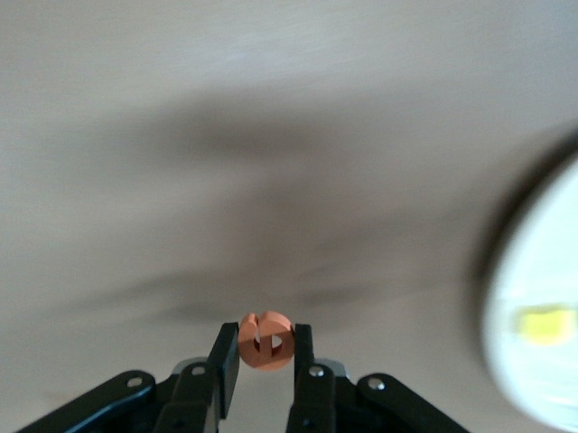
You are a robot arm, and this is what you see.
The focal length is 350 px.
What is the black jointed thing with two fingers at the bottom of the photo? Gripper
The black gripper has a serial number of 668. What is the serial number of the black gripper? The black gripper's serial number is 668.
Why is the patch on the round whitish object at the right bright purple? The patch on that round object is actually yellow, not purple.
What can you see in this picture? A black gripper holding a small orange rounded piece, a pale surface, and part of a round whitish object with a yellow patch.
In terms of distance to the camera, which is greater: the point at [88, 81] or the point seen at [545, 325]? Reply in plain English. Of the point at [88, 81] and the point seen at [545, 325], the more distant from the viewpoint is the point seen at [545, 325].
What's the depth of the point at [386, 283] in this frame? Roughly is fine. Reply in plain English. The point at [386, 283] has a depth from the camera of 0.20m.
